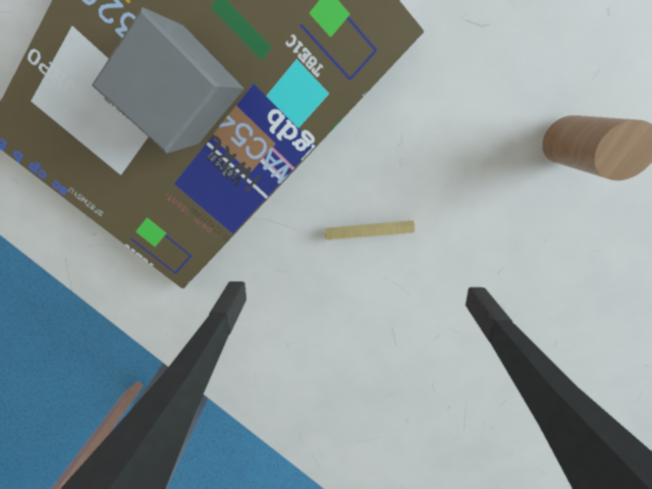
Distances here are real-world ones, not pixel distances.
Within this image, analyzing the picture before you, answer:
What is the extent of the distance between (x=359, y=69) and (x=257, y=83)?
2.03 inches

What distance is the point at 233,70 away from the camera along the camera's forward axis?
173 mm

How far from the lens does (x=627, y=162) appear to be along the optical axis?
0.153 meters

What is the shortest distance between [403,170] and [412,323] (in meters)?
0.110

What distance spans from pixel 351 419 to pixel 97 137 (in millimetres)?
270

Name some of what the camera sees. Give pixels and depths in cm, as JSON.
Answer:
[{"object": "cylinder", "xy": [600, 145], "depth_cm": 15.1}, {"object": "block", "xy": [166, 83], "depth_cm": 14.1}, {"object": "book", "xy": [242, 151], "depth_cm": 18.8}]

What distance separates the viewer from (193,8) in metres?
0.163

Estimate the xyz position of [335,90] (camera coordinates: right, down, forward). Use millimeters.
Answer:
(5, -78, 174)

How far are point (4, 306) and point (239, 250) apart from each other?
163.0 cm

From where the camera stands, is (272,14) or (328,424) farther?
(328,424)

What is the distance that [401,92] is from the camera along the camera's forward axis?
188 mm

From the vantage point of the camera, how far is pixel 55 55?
17.5cm

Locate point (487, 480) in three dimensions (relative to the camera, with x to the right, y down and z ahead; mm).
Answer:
(144, 210, 306)

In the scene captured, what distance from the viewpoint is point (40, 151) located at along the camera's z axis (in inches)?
7.66

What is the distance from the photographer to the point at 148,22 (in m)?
0.133

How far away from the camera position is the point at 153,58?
0.137 meters

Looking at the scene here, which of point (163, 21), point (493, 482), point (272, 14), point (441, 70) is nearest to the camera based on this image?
point (163, 21)

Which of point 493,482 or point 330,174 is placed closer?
point 330,174
